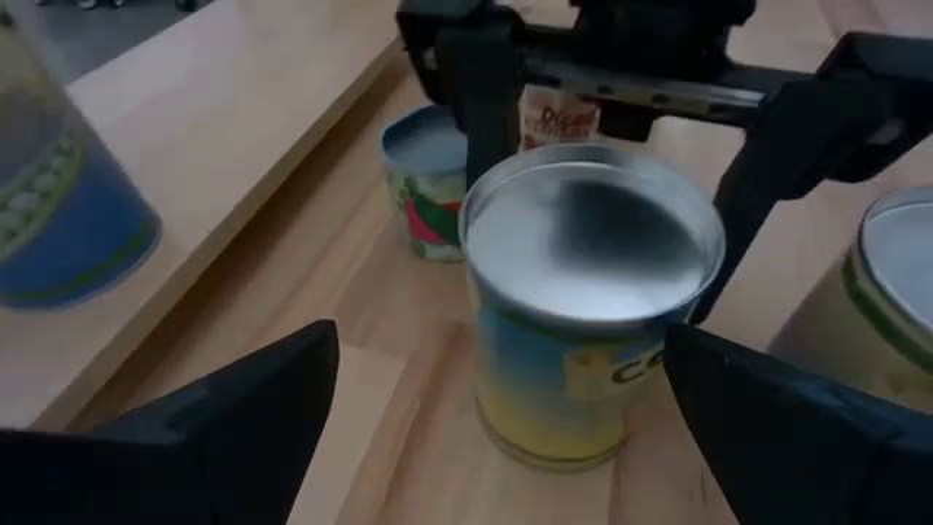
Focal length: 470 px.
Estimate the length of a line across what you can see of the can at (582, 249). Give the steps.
True size: about 11.1 cm
Edges: (485, 423), (636, 155)
Size in the image = sqrt((636 - 485)^2 + (423 - 155)^2) = 308 px
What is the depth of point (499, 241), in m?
0.129
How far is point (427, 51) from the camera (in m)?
0.185
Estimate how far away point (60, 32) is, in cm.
255.3
